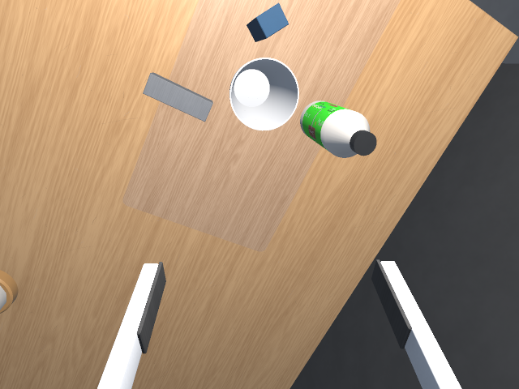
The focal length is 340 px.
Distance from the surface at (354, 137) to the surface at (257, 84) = 8.0 in
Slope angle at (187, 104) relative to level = 0 degrees
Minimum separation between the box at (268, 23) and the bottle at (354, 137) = 5.0 in
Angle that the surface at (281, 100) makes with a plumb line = 7 degrees
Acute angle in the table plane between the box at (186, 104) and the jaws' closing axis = 26 degrees
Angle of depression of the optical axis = 67 degrees
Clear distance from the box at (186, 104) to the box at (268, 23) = 4.4 in
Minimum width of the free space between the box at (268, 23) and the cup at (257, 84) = 1.0 in
